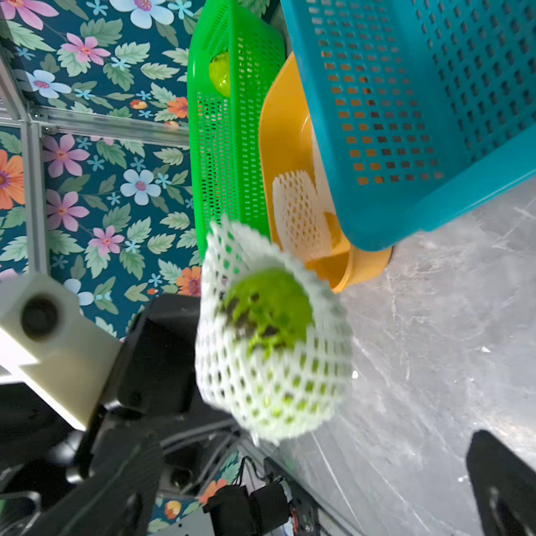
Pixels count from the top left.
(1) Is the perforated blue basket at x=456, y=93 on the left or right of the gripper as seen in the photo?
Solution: From what I can see, right.
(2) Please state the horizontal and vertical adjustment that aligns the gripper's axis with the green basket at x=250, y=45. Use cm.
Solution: Go 7.5 centimeters to the left and 15.1 centimeters up.
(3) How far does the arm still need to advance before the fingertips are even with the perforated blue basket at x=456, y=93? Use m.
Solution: The perforated blue basket at x=456, y=93: 0.219 meters.
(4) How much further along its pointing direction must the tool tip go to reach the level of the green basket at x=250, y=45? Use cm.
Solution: 41.2 centimeters ahead.
